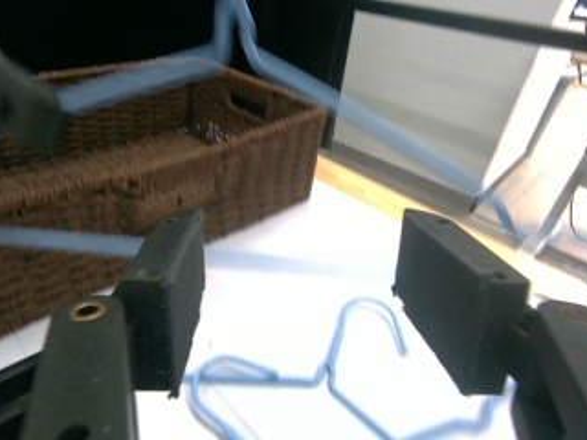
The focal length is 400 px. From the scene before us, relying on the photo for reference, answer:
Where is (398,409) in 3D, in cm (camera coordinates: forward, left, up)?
(29.2, -7.5, -13.7)

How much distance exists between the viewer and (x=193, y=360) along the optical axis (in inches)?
11.88

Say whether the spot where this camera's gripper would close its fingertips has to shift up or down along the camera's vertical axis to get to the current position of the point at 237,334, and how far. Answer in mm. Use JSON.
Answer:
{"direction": "down", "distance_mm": 88}

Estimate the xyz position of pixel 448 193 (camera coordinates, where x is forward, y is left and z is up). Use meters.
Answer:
(1.805, -0.678, 0.117)

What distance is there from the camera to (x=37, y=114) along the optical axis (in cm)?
15.2

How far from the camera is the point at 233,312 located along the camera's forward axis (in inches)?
13.60

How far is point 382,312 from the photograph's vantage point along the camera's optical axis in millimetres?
368

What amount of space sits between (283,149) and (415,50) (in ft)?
4.874

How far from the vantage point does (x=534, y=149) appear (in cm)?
241.8

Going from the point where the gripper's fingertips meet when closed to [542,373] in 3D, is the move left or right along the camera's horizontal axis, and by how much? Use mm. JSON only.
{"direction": "right", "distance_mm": 37}

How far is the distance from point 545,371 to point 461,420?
0.895ft

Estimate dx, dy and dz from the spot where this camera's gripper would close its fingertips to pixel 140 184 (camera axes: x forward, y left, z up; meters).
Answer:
(0.198, 0.123, 0.035)

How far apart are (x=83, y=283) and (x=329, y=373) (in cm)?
21.5

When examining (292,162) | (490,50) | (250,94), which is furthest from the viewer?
(490,50)

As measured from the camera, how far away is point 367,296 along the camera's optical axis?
382mm

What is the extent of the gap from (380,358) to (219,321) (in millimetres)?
135

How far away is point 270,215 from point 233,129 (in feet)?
0.560

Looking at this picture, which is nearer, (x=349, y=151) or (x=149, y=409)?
(x=149, y=409)

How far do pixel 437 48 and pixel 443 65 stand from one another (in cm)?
6.8

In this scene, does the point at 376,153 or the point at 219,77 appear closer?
the point at 219,77

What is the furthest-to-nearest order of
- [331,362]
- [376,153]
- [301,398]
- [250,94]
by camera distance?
[376,153] → [250,94] → [331,362] → [301,398]

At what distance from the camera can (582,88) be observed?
231.0 cm

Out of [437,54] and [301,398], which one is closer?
[301,398]

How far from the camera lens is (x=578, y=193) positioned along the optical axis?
2061 millimetres

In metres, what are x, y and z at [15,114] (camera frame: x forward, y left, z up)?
(0.151, 0.111, 0.042)

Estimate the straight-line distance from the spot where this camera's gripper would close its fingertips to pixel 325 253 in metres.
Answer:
0.316

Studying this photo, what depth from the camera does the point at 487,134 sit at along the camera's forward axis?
163.4 centimetres
